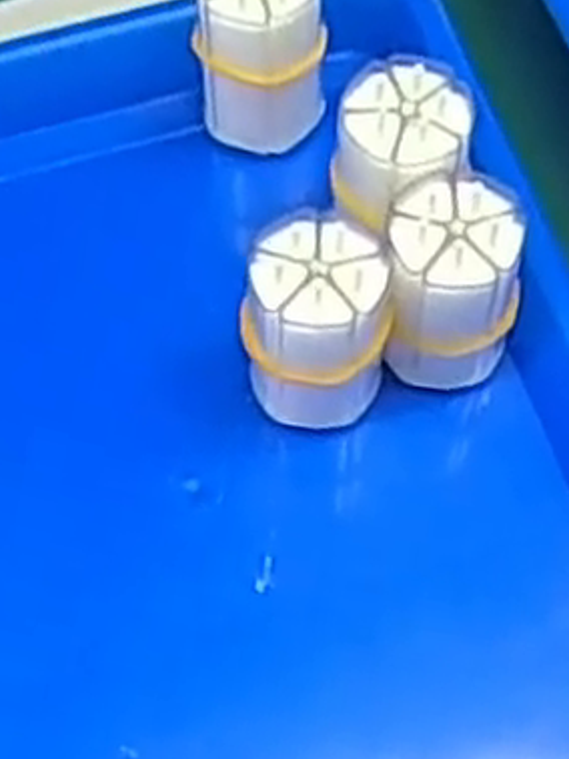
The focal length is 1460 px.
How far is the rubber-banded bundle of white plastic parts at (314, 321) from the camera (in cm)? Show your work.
Edges: (314, 211), (314, 432)
Physical size ≈ 6.3 cm
Apparent size = 432 − 211 = 221 px
Depth = focal length × physical size ÷ apparent size = 1460 × 6.3 ÷ 221 = 41.6 cm
